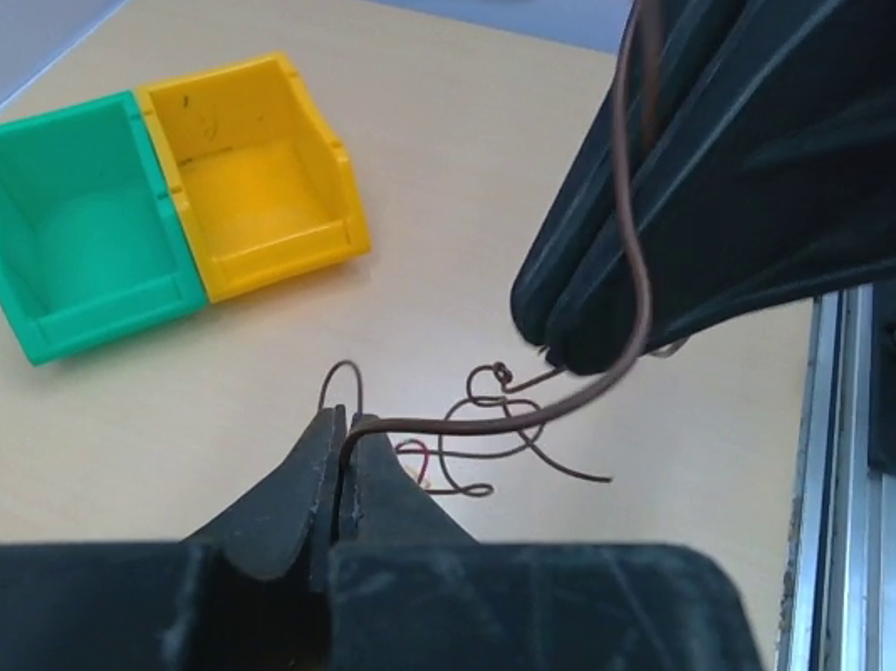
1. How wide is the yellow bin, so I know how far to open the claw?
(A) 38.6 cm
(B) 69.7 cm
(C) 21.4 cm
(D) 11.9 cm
D
